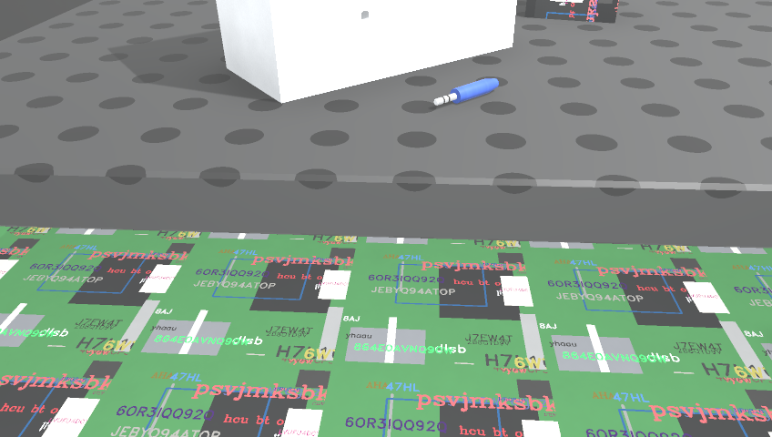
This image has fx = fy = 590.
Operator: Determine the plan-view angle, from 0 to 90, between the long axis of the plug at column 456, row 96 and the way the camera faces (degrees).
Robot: 52 deg
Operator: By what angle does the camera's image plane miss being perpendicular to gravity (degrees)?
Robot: 58 deg
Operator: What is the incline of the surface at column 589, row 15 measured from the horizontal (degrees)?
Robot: 90 deg
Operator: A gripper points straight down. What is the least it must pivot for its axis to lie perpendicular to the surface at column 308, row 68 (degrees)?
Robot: 90 deg
